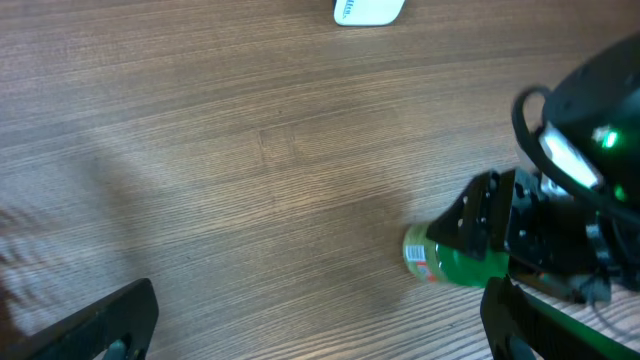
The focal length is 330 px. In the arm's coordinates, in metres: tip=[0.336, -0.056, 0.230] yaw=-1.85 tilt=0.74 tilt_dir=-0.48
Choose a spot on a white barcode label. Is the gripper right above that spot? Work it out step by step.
White barcode label: pixel (414, 250)
Where the gripper would land: (274, 277)
Offset right in the picture ≈ 0.140 m
Offset up in the picture ≈ 0.027 m
Picture right, in the arm's axes = (cos(yaw), sin(yaw)) = (cos(-1.85), sin(-1.85)) = (-0.276, -0.961)
Picture up, in the arm's axes = (-sin(yaw), cos(yaw)) = (0.961, -0.276)
Move = offset right × picture right + offset up × picture up = 0.140 × (-0.276, -0.961) + 0.027 × (0.961, -0.276) = (-0.013, -0.142) m
New position = tip + move = (0.336, -0.056) + (-0.013, -0.142) = (0.323, -0.198) m
Distance to move = √((-0.013)² + (-0.142)²) = 0.143 m
Lined up (within 0.02 m)? 0.143 ≥ 0.02, so no
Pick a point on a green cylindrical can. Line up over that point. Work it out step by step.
Green cylindrical can: pixel (436, 263)
Where the gripper would land: (274, 277)
Offset right in the picture ≈ 0.144 m
Offset up in the picture ≈ 0.013 m
Picture right, in the arm's axes = (cos(yaw), sin(yaw)) = (cos(-1.85), sin(-1.85)) = (-0.276, -0.961)
Picture up, in the arm's axes = (-sin(yaw), cos(yaw)) = (0.961, -0.276)
Move = offset right × picture right + offset up × picture up = 0.144 × (-0.276, -0.961) + 0.013 × (0.961, -0.276) = (-0.027, -0.142) m
New position = tip + move = (0.336, -0.056) + (-0.027, -0.142) = (0.309, -0.198) m
Distance to move = √((-0.027)² + (-0.142)²) = 0.145 m
Already lined up (within 0.02 m)? 0.145 ≥ 0.02, so no
